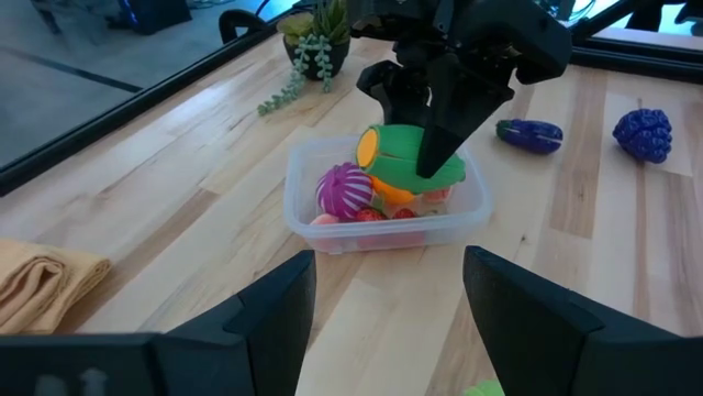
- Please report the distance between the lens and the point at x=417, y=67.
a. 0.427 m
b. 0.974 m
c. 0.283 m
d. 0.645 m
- c. 0.283 m
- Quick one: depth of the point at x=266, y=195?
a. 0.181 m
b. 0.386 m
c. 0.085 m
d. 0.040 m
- b. 0.386 m
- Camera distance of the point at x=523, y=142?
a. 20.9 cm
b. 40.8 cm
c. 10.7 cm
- b. 40.8 cm
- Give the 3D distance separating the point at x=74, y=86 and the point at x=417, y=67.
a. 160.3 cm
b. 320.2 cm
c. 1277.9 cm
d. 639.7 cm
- b. 320.2 cm
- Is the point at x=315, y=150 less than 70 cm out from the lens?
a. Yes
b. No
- a. Yes
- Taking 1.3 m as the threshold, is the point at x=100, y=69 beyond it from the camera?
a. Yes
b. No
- a. Yes
